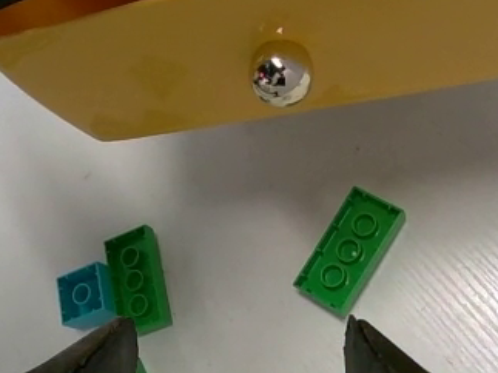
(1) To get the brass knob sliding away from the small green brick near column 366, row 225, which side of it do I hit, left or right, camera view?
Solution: Right
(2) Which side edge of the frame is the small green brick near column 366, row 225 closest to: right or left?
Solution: Right
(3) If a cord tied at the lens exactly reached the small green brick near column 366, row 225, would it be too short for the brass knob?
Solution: No
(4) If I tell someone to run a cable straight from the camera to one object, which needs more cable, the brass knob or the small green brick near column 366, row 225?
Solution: The small green brick
